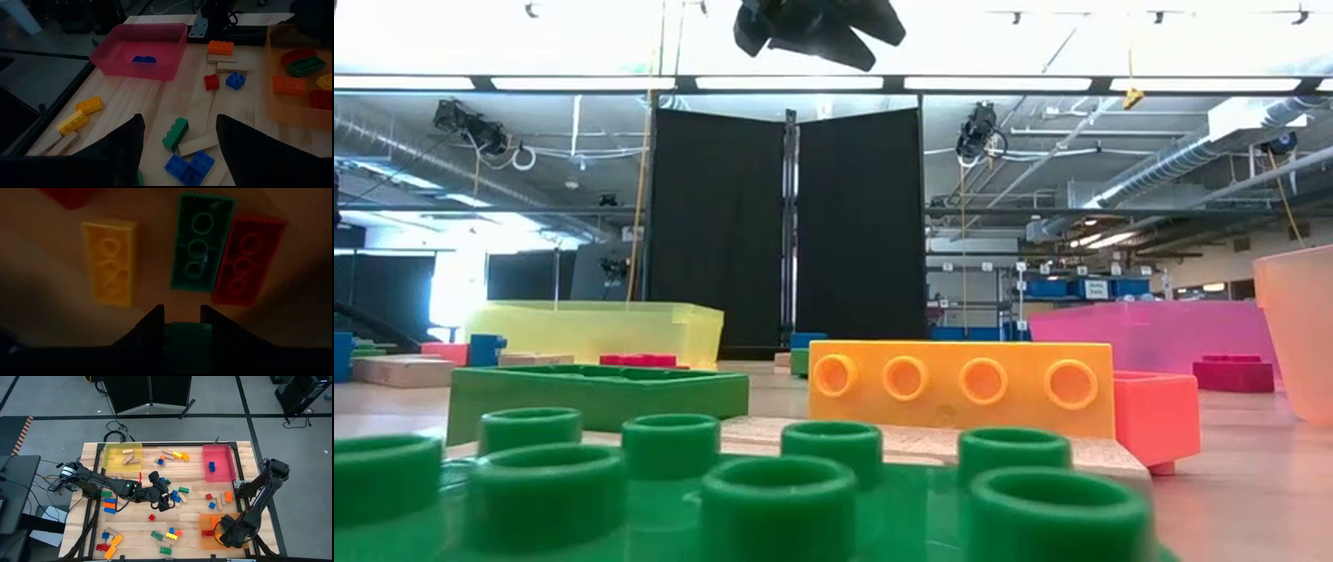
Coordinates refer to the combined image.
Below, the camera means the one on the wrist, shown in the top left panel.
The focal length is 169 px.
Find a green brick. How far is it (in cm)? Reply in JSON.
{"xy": [176, 134], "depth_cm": 31.8}
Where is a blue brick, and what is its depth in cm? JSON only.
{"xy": [189, 164], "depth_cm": 28.8}
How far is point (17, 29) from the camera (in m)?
3.229
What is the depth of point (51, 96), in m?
1.815
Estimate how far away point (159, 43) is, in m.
0.565
